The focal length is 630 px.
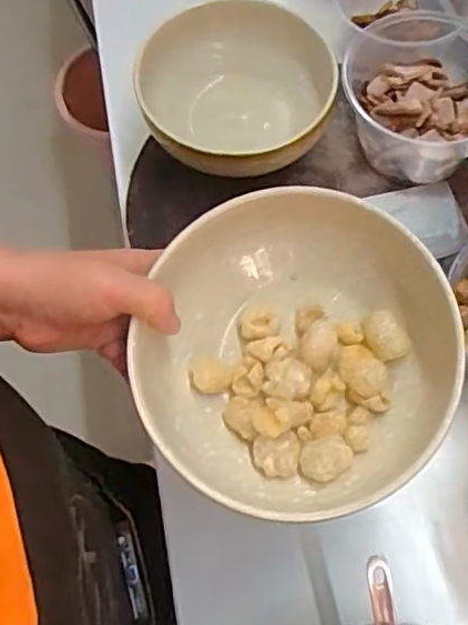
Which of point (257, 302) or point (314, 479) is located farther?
point (257, 302)

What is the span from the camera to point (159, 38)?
684mm

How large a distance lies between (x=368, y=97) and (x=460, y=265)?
0.718 feet

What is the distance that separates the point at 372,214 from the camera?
41.2 centimetres

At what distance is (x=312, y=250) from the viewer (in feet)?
1.48

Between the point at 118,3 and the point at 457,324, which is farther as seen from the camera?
the point at 118,3

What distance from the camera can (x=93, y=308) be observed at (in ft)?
1.28

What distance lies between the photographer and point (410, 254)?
0.42 meters

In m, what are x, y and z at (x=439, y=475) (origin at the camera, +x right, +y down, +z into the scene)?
(0.190, 0.148, 0.588)

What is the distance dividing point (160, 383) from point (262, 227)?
0.403 ft

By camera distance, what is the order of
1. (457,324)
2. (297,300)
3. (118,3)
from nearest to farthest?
(457,324)
(297,300)
(118,3)

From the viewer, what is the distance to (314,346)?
17.43 inches

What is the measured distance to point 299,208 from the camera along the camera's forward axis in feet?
1.39

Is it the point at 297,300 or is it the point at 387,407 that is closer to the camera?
the point at 387,407

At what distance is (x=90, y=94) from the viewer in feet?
5.08

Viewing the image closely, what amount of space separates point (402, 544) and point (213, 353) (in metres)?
0.26

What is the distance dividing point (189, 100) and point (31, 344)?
40.8 centimetres

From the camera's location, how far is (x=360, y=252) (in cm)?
44.2

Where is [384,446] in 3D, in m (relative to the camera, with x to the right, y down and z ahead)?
(0.098, 0.085, 0.417)

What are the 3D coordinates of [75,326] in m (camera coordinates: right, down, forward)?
(-0.094, 0.006, 0.402)

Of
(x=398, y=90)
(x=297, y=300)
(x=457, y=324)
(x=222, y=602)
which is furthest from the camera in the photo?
(x=398, y=90)

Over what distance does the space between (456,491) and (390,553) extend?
3.17 inches
